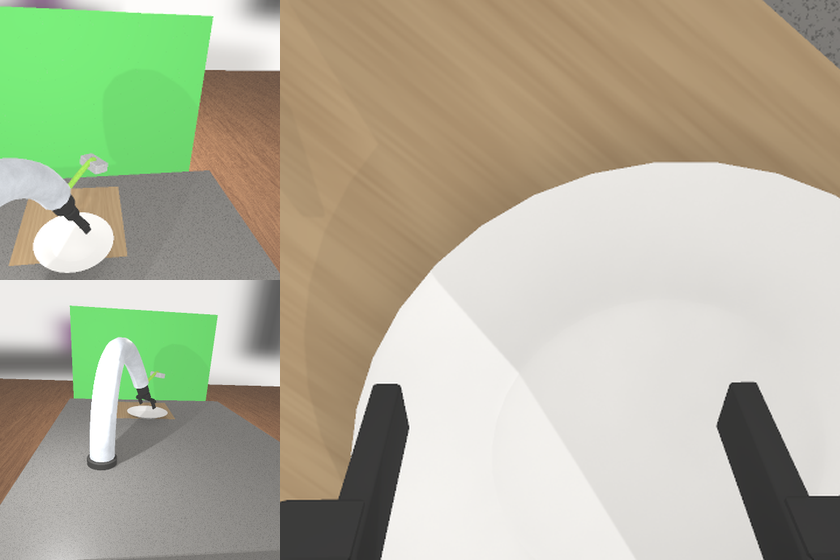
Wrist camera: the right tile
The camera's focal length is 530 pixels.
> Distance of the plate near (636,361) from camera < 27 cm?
Yes.
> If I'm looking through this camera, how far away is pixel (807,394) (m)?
0.179 m.
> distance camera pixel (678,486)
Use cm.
18.4 cm.
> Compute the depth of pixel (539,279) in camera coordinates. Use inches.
6.3 in.
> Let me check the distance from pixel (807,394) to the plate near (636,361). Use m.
0.057 m.
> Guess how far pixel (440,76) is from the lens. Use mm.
160 mm.
